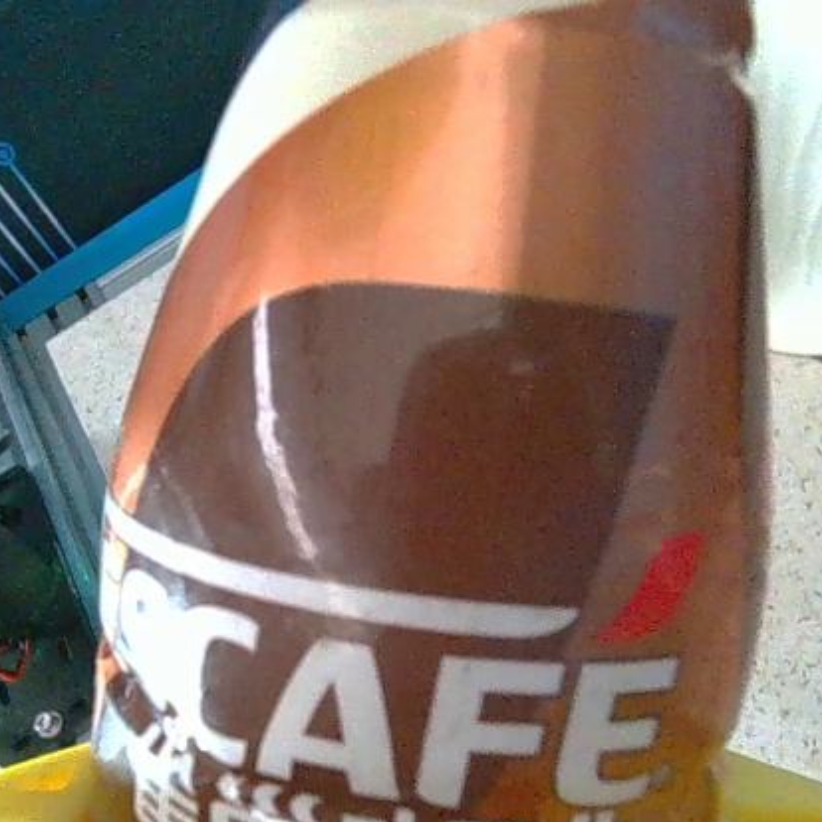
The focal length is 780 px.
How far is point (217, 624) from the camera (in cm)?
5.6
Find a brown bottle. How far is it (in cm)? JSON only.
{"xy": [433, 517], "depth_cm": 5.1}
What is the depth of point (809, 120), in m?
0.286
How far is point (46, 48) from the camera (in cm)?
55.9
